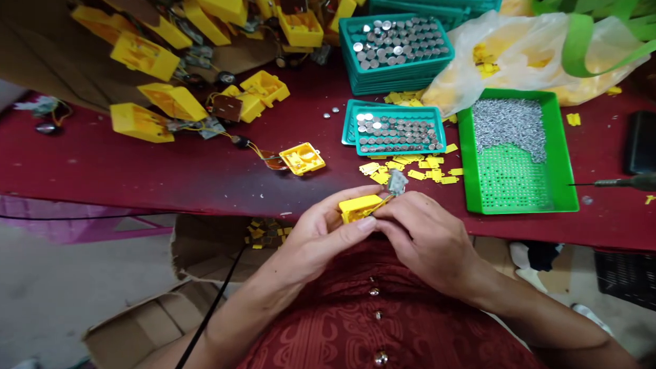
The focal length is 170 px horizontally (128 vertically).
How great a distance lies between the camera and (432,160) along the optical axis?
231 mm

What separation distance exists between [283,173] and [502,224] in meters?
0.35

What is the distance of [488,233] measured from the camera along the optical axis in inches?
8.32

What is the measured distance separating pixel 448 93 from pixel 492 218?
0.25 m

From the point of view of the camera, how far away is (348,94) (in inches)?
10.43

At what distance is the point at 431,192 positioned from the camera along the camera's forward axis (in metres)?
0.23

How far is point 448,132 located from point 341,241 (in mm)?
273

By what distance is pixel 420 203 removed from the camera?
0.434 ft

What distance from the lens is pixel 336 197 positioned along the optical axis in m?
0.17

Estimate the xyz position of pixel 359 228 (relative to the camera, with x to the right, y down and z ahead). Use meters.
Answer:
(0.025, 0.046, 0.131)

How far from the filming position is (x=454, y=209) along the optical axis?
222 mm

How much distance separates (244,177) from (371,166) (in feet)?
0.60

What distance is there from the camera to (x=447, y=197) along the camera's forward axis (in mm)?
225

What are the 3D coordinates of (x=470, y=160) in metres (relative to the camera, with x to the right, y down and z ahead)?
(0.204, -0.046, 0.208)

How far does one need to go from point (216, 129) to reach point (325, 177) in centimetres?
16.8

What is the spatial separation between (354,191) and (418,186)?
0.396 feet

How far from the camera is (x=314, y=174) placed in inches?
10.10

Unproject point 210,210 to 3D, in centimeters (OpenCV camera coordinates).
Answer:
(-15.3, 4.6, 27.0)
